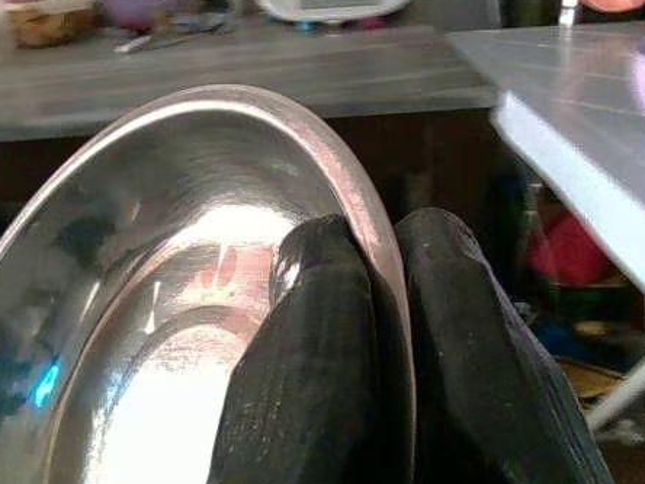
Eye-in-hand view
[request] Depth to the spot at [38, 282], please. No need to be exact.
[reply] About 17 centimeters
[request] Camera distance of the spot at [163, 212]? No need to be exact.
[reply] About 17 centimeters
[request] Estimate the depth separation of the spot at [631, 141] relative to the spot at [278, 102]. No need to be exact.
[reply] About 29 centimeters
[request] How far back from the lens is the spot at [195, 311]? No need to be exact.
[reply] About 16 centimeters
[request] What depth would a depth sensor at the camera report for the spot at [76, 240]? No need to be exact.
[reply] About 17 centimeters
